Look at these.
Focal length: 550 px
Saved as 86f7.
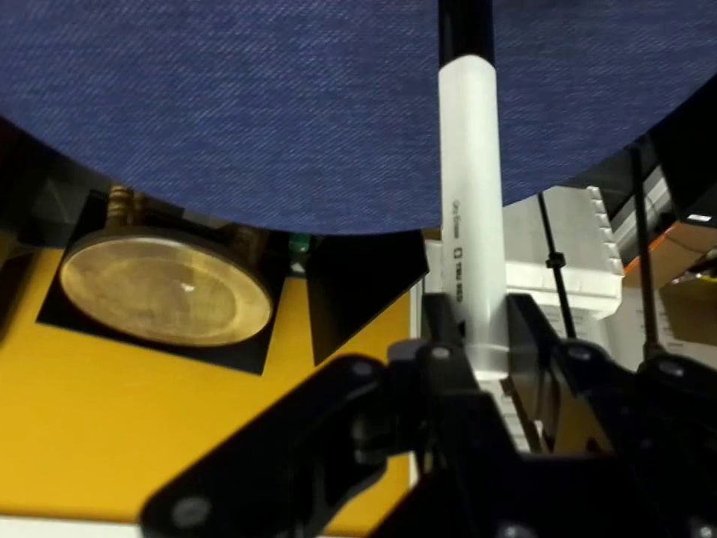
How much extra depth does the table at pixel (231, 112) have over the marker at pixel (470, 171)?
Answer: 266 mm, approximately.
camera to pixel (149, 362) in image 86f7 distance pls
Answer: Estimated at 1639 mm.
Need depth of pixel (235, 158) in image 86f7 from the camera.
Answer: Approximately 483 mm.
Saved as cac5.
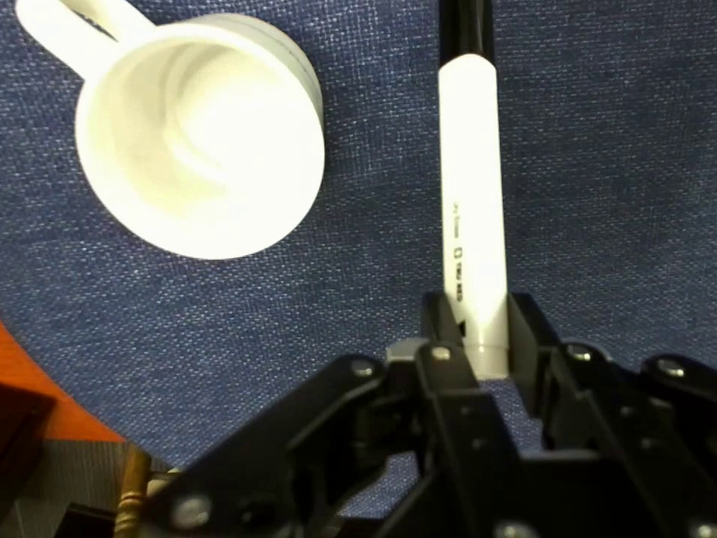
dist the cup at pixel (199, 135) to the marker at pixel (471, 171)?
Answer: 177 mm
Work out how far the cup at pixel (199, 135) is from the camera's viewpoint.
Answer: Roughly 298 mm from the viewpoint.
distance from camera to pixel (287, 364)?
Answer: I'd estimate 395 mm.
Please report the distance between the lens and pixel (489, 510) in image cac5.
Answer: The depth is 72 mm.
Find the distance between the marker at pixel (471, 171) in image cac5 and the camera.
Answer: That's 175 mm.
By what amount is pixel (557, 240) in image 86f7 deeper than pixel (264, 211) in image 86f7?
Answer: Around 821 mm, I think.
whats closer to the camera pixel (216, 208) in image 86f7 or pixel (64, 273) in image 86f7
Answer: Pixel (216, 208) in image 86f7, by the look of it.
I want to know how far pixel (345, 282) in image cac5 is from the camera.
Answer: 367 mm, roughly.
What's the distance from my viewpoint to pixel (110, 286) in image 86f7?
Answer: Depth: 968 mm.
